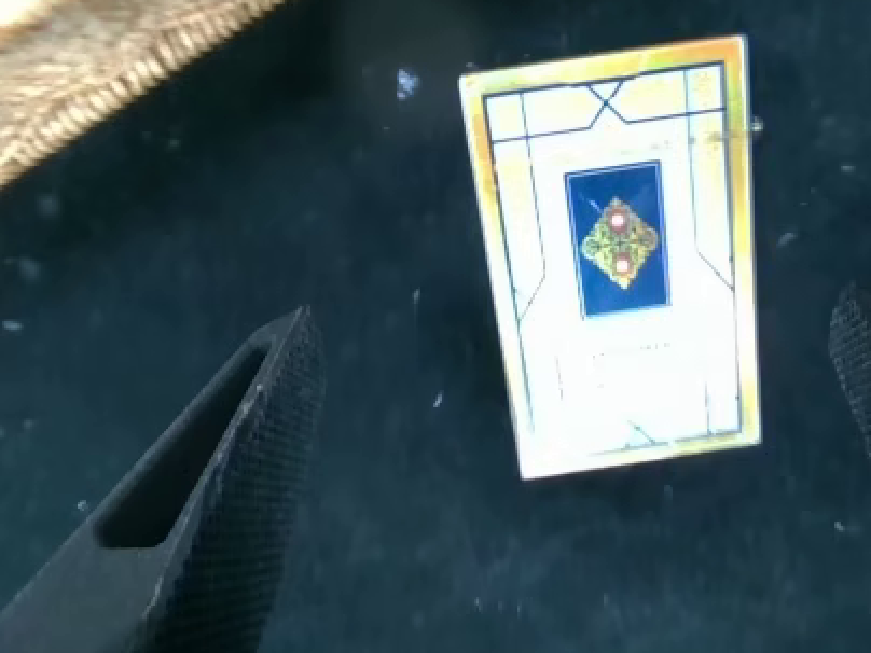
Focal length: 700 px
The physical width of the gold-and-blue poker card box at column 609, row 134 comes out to 6.0 cm.
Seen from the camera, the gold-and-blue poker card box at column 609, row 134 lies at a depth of 15.0 cm.
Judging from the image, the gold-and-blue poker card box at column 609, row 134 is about 9.5 cm long.
